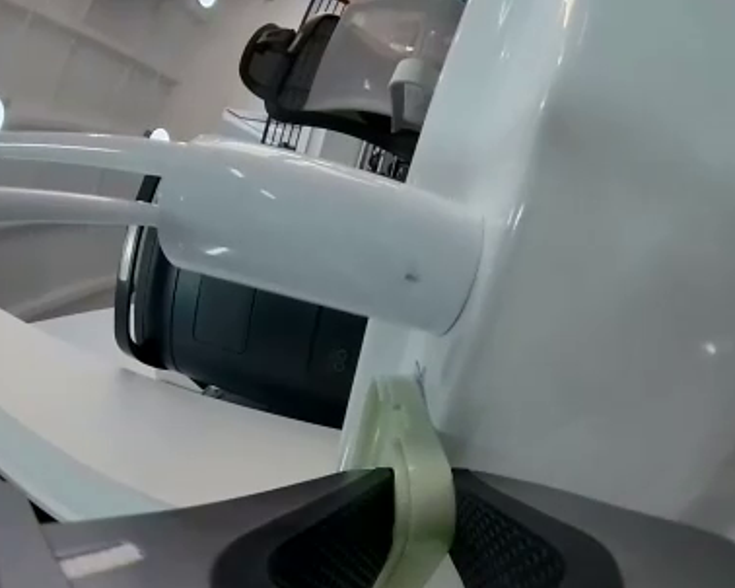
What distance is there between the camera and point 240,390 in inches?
24.28

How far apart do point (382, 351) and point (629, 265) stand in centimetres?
13.6

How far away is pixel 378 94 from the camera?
772 millimetres

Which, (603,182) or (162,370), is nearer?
(603,182)

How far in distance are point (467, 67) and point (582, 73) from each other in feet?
0.28

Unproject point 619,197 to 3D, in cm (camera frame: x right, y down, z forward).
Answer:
(7.4, -3.2, 6.8)

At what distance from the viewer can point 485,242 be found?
92 mm

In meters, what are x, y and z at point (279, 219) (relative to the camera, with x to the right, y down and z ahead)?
(-0.030, -0.025, 0.098)

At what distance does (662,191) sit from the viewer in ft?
0.20

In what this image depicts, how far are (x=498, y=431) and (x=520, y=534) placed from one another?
0.04 metres

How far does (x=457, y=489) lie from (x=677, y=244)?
0.11m

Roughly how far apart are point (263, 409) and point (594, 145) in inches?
27.75

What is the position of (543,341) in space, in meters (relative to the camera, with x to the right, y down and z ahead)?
(0.057, 0.015, 0.083)

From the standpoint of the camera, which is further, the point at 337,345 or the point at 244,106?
the point at 244,106

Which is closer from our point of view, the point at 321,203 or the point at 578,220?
the point at 578,220

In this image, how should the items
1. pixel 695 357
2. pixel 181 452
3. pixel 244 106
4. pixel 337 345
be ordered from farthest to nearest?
pixel 244 106 > pixel 337 345 > pixel 181 452 > pixel 695 357

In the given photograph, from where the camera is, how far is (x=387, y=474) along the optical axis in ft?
0.29

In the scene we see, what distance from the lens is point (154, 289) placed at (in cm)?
59.1

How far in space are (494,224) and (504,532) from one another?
9.2 centimetres

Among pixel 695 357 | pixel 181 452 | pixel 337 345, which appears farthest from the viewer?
pixel 337 345

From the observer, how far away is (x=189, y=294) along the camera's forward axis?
1.921ft

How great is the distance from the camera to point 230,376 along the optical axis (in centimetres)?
60.5

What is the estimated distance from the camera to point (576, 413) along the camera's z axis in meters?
0.08
